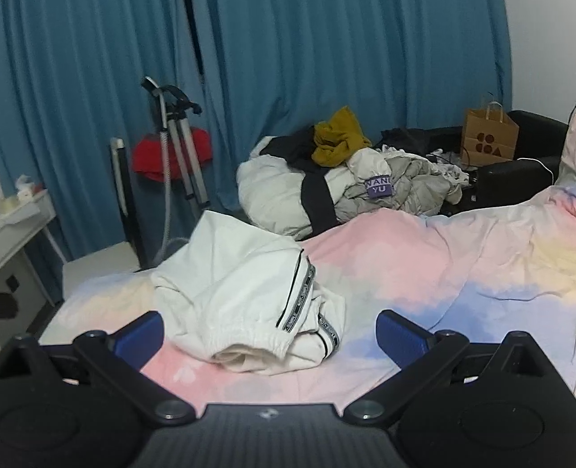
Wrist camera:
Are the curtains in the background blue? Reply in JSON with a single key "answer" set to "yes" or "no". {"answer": "yes"}
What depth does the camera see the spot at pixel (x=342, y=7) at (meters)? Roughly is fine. around 1.3 m
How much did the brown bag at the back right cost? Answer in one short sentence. I can't tell the bag's price from the photo.
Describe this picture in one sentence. Two black gripper jaws reach over a pastel-coloured bed cover with a crumpled white garment with dark trim on it, and behind it are a pile of clothes, a brown bag and blue curtains.
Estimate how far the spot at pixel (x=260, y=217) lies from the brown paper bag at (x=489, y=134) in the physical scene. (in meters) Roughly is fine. around 1.2 m
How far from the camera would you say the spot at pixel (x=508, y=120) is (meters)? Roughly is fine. around 1.3 m
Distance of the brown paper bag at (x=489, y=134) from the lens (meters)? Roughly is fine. around 1.4 m
